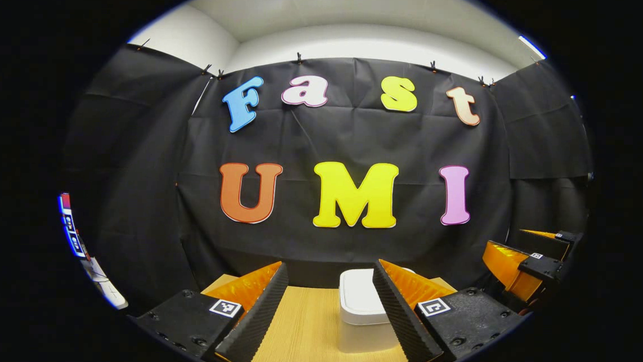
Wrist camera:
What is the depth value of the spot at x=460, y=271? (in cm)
Around 59.5 cm

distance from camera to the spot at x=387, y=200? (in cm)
Around 67.3 cm

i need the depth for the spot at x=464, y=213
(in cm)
Around 60.9 cm

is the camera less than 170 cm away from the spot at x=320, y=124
Yep

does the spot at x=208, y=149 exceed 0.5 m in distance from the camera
Yep

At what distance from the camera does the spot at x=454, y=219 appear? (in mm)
Around 613 mm

